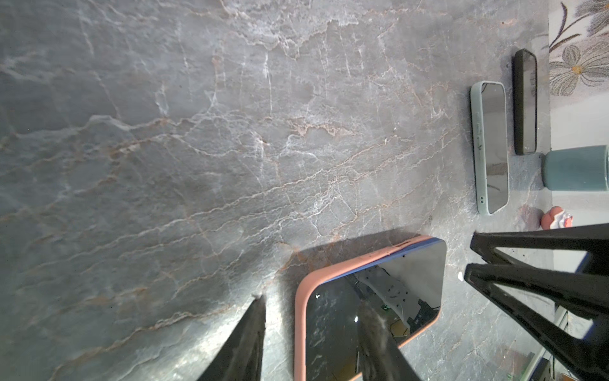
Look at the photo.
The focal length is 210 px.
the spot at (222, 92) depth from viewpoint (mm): 107
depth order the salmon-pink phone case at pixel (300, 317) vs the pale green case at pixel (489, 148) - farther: pale green case
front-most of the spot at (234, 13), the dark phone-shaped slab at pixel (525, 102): spot at (234, 13)
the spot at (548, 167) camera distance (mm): 407
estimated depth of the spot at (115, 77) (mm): 86
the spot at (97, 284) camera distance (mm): 83
